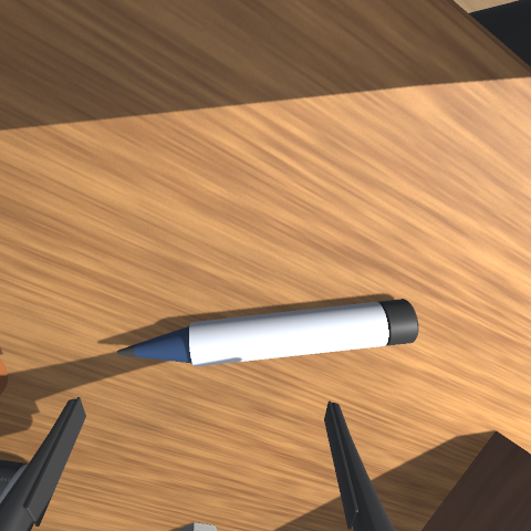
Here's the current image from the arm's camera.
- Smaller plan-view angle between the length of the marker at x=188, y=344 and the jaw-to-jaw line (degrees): 7
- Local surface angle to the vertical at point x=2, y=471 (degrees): 32
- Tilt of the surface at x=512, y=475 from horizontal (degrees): 90
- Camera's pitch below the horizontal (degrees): 61
